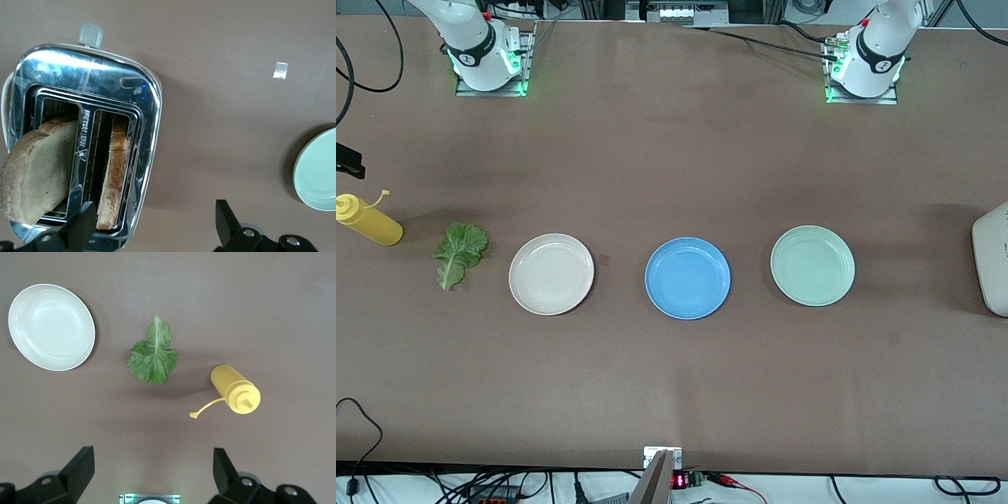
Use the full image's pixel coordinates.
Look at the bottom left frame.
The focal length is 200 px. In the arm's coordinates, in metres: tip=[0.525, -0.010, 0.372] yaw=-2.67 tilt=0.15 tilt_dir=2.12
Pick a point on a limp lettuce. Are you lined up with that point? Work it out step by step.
Limp lettuce: at (152, 354)
Spot straight below the gripper: (161, 364)
Error right in the picture ≈ -0.020 m
Error up in the picture ≈ 0.026 m
Picture right, in the arm's axes = (cos(yaw), sin(yaw)) = (cos(-2.67), sin(-2.67)) = (-0.891, -0.454)
Picture up, in the arm's axes = (-sin(yaw), cos(yaw)) = (0.454, -0.891)
Move = error right × picture right + error up × picture up = -0.020 × (-0.891, -0.454) + 0.026 × (0.454, -0.891) = (0.030, -0.014) m
Goal = tip + move = (0.525, -0.010) + (0.030, -0.014) = (0.555, -0.024) m
Distance to move = √(0.030² + (-0.014)²) = 0.033 m
Lined up (within 0.02 m)? 0.033 ≥ 0.02, so no
